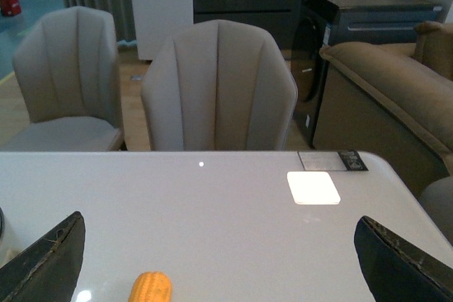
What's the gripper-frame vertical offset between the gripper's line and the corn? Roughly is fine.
Down 277 millimeters.
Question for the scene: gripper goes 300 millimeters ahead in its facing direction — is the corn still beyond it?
Nope.
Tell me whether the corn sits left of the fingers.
Yep.
